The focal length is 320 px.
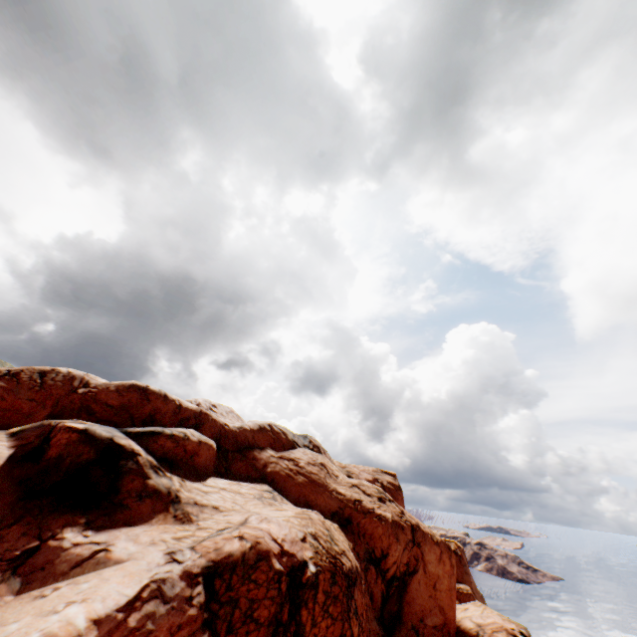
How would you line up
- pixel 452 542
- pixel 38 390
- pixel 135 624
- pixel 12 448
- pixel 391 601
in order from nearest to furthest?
pixel 135 624 → pixel 12 448 → pixel 38 390 → pixel 391 601 → pixel 452 542

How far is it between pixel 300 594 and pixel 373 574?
13.8 metres

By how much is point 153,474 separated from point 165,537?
4564 millimetres

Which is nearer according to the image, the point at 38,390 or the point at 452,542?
the point at 38,390

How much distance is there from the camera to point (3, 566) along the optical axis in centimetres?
1252

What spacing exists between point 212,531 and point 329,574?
621 centimetres

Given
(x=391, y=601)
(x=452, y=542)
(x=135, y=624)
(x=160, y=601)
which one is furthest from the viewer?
(x=452, y=542)

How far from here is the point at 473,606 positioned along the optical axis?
34.0 metres

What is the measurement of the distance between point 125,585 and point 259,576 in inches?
203

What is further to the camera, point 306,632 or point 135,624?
point 306,632

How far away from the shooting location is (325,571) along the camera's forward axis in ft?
50.8

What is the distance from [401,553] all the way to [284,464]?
12530mm

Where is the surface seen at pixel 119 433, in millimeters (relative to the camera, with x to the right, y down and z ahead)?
(-13258, 7676, 21266)

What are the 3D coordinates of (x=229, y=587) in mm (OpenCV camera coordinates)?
(-3712, 11220, 13273)

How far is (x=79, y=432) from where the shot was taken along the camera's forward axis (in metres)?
18.9

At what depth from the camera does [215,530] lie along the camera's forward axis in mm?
16297

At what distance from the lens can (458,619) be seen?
3200cm

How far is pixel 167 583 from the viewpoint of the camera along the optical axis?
12.3 metres

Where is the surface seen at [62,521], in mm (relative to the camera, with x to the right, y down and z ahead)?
(-12190, 9633, 15148)

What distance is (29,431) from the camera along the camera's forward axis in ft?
64.4

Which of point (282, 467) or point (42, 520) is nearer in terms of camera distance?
point (42, 520)

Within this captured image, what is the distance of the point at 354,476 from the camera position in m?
37.2

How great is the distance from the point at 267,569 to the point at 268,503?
25.2 feet
